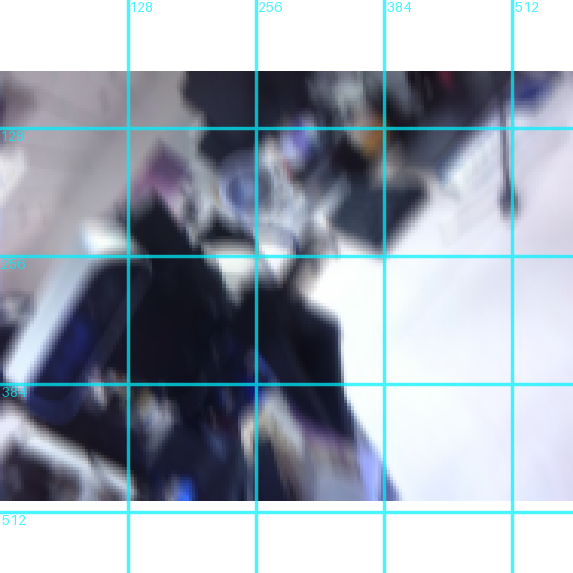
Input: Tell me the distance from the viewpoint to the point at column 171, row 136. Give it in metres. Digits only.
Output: 5.16
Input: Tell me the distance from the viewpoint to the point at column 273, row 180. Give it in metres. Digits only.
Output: 1.39
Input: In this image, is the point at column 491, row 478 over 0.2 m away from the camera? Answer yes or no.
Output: Yes.
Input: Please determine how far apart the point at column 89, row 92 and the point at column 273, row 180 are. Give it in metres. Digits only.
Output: 4.18
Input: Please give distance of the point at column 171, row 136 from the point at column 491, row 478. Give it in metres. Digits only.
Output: 5.51
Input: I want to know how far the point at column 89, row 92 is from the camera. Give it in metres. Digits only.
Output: 4.51
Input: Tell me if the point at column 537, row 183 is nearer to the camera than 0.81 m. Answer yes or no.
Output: Yes.
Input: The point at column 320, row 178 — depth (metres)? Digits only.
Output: 1.28
